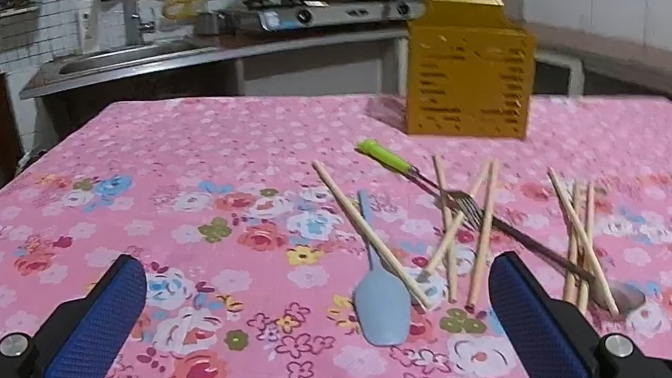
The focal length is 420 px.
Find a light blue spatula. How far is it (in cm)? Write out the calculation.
Location: (380, 298)
Endpoints: (353, 294), (409, 294)
Size in the image = 409 - 353 = 56 px
Physical size ≈ 3.4 cm
Depth = focal length * physical size / size in the image = 420 * 3.4 / 56 = 25.5 cm
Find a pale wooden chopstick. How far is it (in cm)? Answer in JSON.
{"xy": [354, 216], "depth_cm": 32.2}
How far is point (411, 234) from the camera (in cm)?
30.4
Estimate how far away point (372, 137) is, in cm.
47.8
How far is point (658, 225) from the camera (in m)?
0.271
